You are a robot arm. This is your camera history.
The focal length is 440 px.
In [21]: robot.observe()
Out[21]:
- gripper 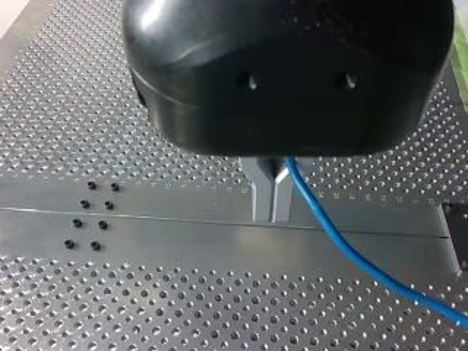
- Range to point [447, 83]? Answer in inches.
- 28.8in.
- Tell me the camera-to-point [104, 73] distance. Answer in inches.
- 29.2in.
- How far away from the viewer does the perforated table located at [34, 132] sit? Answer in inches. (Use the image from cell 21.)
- 25.4in.
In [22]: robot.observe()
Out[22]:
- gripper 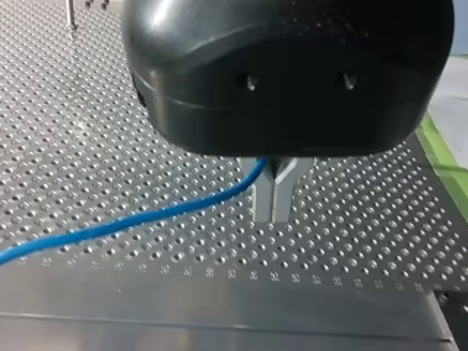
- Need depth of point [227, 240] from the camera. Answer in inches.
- 17.0in.
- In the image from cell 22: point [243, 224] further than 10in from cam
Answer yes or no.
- Yes.
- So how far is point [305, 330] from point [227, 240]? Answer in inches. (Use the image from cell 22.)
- 4.5in.
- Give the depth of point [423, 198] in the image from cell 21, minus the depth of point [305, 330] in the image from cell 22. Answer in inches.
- 8.2in.
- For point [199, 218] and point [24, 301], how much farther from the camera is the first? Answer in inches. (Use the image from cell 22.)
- 3.9in.
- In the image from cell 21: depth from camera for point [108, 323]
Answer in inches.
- 17.8in.
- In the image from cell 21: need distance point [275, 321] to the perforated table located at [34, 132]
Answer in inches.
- 17.1in.
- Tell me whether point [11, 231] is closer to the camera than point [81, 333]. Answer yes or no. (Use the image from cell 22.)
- No.
